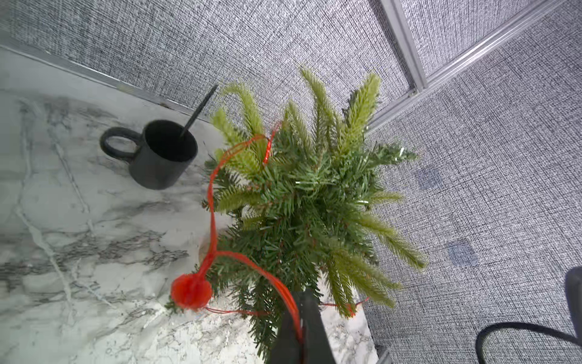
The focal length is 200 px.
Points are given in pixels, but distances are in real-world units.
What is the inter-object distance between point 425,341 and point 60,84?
1.049m

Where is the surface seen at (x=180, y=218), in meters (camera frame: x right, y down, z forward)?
(-0.221, 0.058, 0.385)

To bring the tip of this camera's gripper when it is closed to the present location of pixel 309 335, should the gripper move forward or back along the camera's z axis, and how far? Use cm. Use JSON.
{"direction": "back", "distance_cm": 3.1}

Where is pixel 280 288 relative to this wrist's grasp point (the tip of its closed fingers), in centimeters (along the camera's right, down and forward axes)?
(-0.8, -0.3, 0.5)

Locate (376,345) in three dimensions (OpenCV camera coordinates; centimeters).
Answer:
(28.2, 53.2, 72.0)

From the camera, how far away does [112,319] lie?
0.270 m

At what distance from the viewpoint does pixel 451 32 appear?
55.8 centimetres

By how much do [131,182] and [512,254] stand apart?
2.956 feet

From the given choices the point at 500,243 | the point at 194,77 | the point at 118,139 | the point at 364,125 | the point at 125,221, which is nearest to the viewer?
the point at 364,125

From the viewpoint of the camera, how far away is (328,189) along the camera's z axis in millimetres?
233

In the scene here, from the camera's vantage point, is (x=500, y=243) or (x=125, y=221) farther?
(x=500, y=243)

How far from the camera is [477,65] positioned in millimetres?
632

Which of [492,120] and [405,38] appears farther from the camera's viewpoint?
[492,120]

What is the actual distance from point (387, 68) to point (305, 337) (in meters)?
0.717

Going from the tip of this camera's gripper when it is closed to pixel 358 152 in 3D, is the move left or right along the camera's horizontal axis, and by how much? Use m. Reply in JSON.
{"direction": "right", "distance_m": 0.065}

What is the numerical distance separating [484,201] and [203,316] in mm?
763

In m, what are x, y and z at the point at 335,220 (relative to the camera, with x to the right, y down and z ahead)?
(0.042, 0.035, 0.221)

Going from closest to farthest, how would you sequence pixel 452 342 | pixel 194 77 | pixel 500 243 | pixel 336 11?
pixel 336 11 → pixel 194 77 → pixel 500 243 → pixel 452 342

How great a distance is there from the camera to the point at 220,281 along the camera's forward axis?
0.218m

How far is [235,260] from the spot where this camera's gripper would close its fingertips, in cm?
14.0

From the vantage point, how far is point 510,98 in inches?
22.77

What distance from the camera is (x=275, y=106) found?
2.045ft

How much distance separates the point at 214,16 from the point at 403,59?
515mm

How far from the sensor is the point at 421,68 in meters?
0.609

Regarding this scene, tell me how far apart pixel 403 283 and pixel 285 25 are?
2.584 ft

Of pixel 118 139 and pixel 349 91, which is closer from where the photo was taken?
pixel 118 139

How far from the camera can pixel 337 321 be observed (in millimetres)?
583
